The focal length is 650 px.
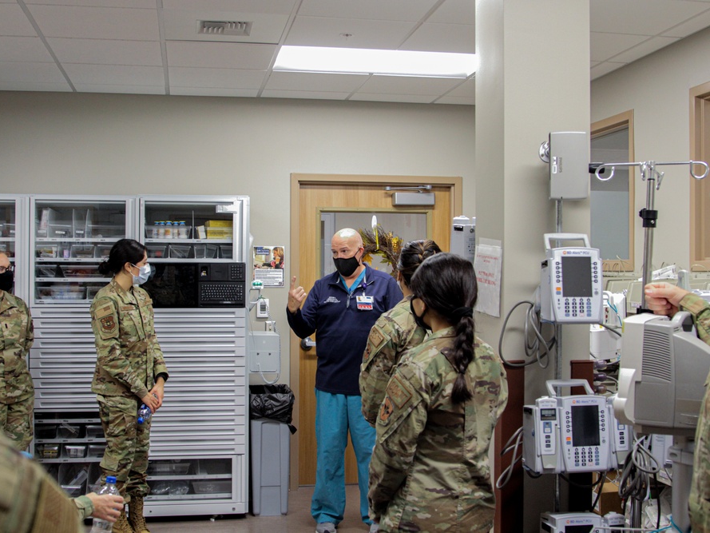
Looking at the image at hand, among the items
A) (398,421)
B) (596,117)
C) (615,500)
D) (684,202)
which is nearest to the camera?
(398,421)

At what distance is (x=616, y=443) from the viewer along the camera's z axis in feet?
8.49

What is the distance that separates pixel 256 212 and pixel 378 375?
2.83 meters

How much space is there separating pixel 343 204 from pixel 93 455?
257 centimetres

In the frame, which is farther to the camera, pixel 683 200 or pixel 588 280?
pixel 683 200

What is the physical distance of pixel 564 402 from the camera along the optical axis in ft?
8.47

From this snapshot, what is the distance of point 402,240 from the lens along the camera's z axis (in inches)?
203

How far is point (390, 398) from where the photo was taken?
1.75 metres

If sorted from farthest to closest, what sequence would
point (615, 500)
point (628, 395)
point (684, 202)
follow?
point (684, 202), point (615, 500), point (628, 395)

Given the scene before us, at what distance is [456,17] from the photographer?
11.6 feet

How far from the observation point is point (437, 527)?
174 centimetres

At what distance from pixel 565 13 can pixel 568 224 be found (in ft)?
3.02

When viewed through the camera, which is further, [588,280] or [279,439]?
[279,439]

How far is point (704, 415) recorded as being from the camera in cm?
150

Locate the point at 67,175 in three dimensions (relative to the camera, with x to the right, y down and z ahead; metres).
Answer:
(-2.14, -0.68, 4.86)

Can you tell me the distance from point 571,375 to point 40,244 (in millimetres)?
3521

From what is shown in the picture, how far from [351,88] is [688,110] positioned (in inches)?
88.1

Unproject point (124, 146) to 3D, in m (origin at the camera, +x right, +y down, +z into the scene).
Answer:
(-1.74, -0.90, 4.91)

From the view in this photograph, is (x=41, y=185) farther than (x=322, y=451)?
Yes

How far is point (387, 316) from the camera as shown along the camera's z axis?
2.67m

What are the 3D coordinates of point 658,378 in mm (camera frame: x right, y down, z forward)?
(923, 340, 1983)

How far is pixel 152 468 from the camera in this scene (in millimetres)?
4380

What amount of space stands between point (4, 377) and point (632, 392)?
11.1ft
